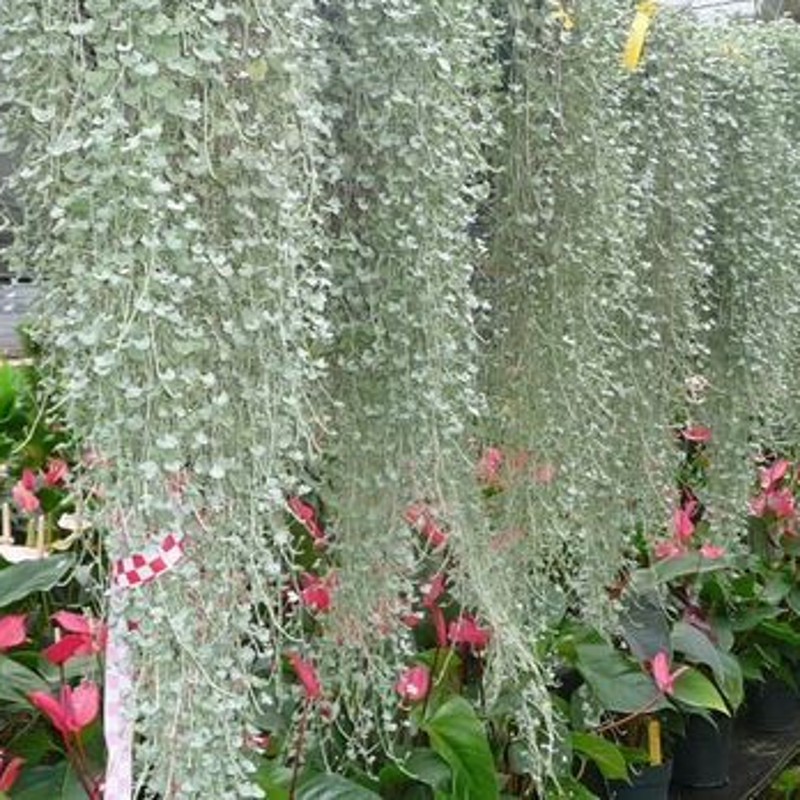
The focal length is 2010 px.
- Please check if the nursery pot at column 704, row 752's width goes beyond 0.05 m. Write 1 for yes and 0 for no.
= 1
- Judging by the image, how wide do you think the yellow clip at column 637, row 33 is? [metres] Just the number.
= 0.02
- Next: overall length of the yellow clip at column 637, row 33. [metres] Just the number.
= 0.10
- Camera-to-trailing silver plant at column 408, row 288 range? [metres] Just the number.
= 2.36
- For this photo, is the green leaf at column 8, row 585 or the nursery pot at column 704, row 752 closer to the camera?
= green leaf
